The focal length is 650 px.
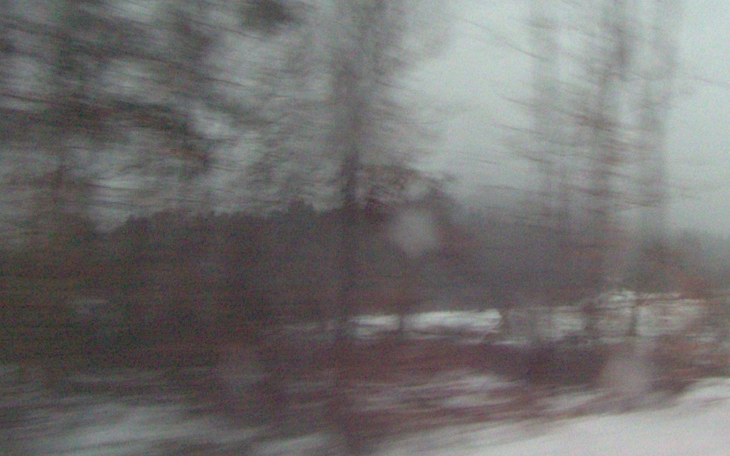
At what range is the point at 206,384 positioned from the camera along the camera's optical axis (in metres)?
11.0

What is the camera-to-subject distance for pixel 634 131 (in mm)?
12074

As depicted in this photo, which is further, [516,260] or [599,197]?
[516,260]

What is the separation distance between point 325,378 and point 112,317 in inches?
124

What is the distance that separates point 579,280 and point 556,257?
1.02 meters

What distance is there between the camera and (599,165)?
11.9m

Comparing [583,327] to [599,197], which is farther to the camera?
[599,197]

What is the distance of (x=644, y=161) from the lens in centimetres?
964

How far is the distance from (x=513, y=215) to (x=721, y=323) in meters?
5.99

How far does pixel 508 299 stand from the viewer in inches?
547

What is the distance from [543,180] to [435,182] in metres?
31.8

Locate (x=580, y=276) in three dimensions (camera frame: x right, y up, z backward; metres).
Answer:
(4.05, -0.86, -11.65)

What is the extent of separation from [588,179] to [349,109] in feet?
26.2

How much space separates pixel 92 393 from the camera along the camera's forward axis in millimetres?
12813

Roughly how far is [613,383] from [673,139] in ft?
14.8

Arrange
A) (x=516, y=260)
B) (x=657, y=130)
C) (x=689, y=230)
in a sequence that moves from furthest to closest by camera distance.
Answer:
(x=516, y=260)
(x=657, y=130)
(x=689, y=230)

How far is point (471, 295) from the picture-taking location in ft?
46.4

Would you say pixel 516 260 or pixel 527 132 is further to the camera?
pixel 527 132

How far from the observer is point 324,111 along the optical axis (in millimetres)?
5590

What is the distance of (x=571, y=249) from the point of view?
39.9ft

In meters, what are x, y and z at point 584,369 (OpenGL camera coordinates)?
(4.00, -2.45, -11.21)

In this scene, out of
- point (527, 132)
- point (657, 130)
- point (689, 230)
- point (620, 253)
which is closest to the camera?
point (689, 230)

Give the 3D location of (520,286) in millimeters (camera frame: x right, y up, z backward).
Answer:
(3436, -1216, -13813)
